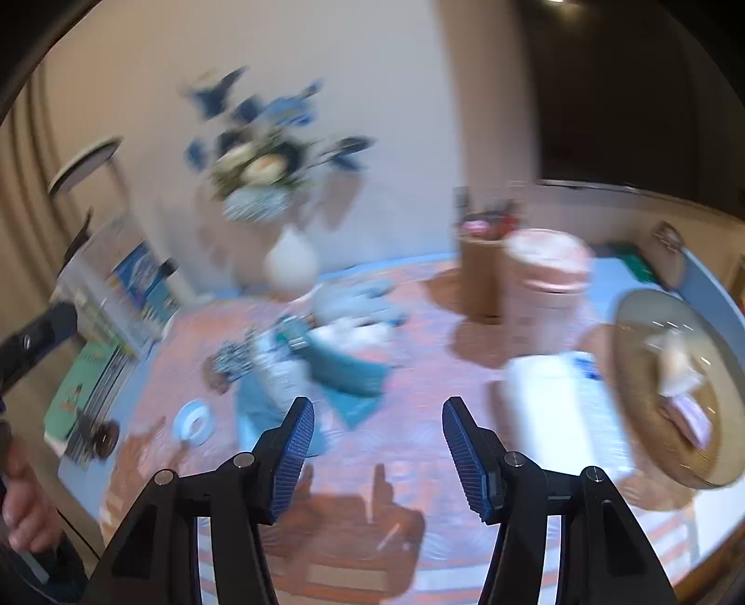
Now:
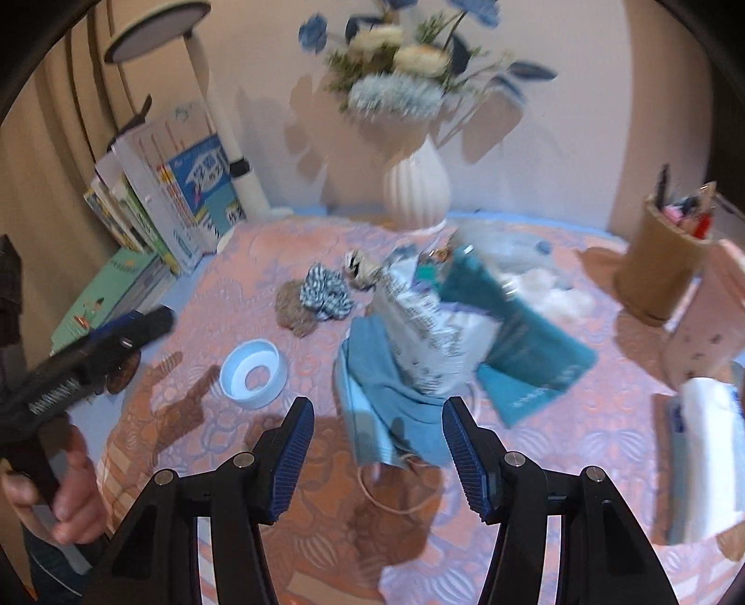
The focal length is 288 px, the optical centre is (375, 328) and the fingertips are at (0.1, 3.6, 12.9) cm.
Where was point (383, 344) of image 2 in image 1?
[256, 388]
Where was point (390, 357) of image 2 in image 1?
[262, 395]
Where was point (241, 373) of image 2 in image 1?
[187, 424]
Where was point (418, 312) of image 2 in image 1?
[265, 365]
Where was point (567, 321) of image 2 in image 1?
[371, 348]
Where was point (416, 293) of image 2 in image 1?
[267, 353]
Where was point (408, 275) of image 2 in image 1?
[266, 342]
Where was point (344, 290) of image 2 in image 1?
[246, 356]
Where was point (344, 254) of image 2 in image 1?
[243, 330]
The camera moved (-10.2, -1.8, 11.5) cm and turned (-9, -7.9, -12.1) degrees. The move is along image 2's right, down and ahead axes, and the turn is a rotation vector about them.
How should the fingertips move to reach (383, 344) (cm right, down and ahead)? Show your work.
Match in image 1: (256, 388)
Lens distortion: too large to triangulate
Estimated depth ≈ 20.4 cm
Right of the camera = (x - centre x) · depth / focal length = (383 - 375) · 20.4 / 288 = 0.6 cm
Down from the camera = (y - centre y) · depth / focal length = (344 - 328) · 20.4 / 288 = 1.1 cm
Offset = (right, down, depth) - fingertips = (0.6, 1.1, 20.4) - (0.1, 3.6, 12.9) = (0.5, -2.5, 7.5) cm
Between the fingers? no
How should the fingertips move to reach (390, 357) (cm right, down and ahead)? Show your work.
Match in image 1: (262, 395)
Lens distortion: too large to triangulate
Estimated depth ≈ 19.9 cm
Right of the camera = (x - centre x) · depth / focal length = (390 - 375) · 19.9 / 288 = 1.0 cm
Down from the camera = (y - centre y) · depth / focal length = (357 - 328) · 19.9 / 288 = 2.0 cm
Offset = (right, down, depth) - fingertips = (1.0, 2.0, 19.9) - (0.1, 3.6, 12.9) = (0.9, -1.6, 7.0) cm
Between the fingers? no
